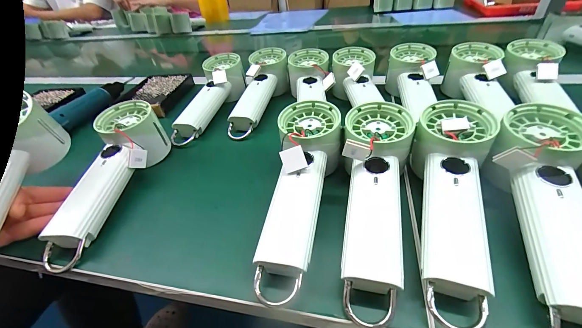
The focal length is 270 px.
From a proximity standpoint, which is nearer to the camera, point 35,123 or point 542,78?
point 35,123

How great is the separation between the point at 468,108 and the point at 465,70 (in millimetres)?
152

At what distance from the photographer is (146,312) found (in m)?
0.903

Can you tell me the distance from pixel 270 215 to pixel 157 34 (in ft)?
3.389

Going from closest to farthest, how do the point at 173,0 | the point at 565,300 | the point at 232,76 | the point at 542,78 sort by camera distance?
the point at 565,300 < the point at 542,78 < the point at 232,76 < the point at 173,0

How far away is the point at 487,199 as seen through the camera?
0.809ft

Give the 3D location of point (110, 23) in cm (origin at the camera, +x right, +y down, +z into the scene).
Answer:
(-87.8, -68.4, 132.5)

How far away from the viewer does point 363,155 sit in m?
0.230

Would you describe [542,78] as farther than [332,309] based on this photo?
Yes

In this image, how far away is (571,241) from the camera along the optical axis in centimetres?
17.7

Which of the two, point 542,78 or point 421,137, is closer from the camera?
point 421,137

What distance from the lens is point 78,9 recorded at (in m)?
1.504

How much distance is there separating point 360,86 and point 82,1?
1878 millimetres

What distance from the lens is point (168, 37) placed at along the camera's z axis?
981 millimetres

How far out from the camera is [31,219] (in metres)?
0.258

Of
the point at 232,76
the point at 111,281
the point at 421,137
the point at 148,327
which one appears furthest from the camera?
the point at 148,327

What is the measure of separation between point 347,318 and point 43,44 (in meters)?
1.509

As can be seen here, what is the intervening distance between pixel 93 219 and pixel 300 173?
0.219 meters

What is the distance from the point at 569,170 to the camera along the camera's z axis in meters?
0.206

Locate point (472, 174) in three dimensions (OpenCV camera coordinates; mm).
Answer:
(147, 9, 219)

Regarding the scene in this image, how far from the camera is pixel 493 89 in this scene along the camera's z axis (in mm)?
353

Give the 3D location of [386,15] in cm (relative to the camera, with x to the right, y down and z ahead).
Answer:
(34.2, -53.1, 97.0)

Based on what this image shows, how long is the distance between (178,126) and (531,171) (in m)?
0.381
